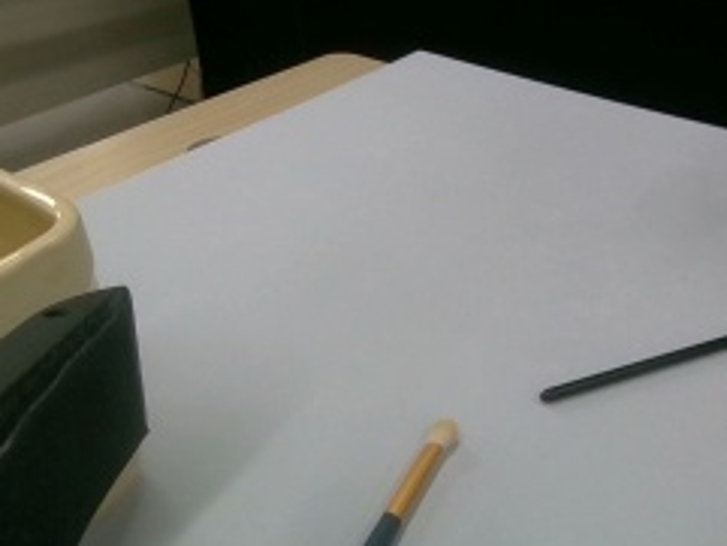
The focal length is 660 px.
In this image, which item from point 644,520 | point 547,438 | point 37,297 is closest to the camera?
point 37,297

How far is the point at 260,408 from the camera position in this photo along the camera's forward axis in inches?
10.54

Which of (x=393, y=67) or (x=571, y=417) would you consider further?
(x=393, y=67)

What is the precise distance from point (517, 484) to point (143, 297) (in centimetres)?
19.5

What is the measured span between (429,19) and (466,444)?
3.590 ft

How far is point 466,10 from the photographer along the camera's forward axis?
1.137 metres

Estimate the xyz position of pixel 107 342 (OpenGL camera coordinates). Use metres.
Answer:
(-0.031, -0.008, -0.079)

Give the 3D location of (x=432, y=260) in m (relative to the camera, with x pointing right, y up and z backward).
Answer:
(0.038, 0.007, -0.354)

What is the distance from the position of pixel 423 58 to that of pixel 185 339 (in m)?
0.417

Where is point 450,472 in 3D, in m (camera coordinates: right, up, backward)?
(0.033, -0.074, -0.244)

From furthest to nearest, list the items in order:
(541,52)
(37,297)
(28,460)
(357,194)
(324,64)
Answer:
(541,52) → (324,64) → (357,194) → (37,297) → (28,460)

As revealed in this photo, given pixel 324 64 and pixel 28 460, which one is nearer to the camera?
pixel 28 460

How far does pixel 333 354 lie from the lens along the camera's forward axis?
294 mm

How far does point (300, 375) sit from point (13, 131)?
1629 millimetres

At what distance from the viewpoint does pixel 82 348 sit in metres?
0.074

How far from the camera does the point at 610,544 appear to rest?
8.72 inches

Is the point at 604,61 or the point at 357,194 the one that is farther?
the point at 604,61

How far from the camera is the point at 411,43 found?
4.139ft

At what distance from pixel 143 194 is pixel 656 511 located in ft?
1.060

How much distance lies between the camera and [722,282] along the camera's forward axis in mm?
345

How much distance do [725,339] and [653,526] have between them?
114mm

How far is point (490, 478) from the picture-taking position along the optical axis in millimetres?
242

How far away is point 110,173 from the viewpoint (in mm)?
464
